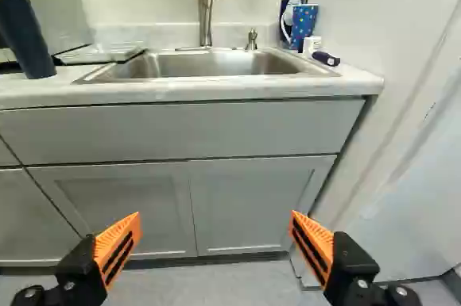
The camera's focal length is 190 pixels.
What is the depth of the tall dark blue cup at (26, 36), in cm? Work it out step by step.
Actual span ≈ 7.7 cm
Edges: (7, 44), (41, 31)
Span in pixels = √((41 - 7)² + (44 - 31)²) = 36 px
Distance = focal length × actual span / span in pixels = 190 × 7.7 / 36 = 40.6 cm
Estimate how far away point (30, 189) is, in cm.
53.0
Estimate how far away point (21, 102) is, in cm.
39.5
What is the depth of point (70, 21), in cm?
62.0
